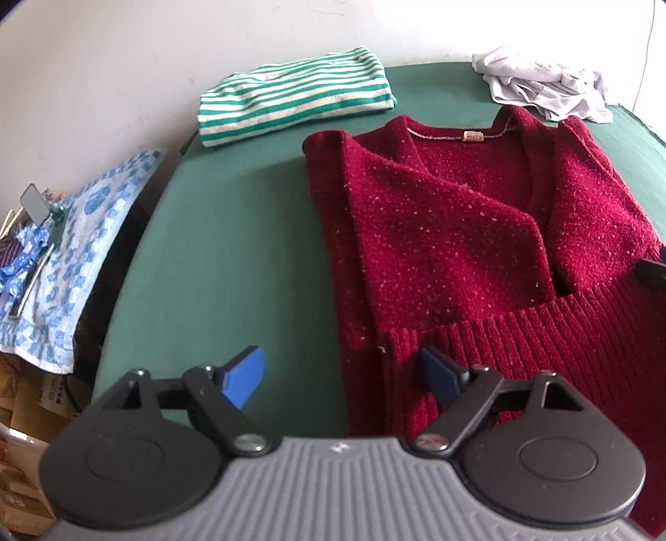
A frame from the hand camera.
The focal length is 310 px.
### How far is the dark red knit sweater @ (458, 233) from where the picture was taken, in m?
Maybe 0.183 m.

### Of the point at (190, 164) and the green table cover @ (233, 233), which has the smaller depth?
The green table cover @ (233, 233), by the look of it.

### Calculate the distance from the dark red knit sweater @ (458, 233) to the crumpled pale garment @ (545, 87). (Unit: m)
It comes to 0.357 m.

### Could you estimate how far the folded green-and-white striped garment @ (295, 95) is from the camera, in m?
It's 0.333 m away.

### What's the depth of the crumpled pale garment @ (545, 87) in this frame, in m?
About 0.314 m.

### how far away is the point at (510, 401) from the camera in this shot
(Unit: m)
Its depth is about 0.083 m.

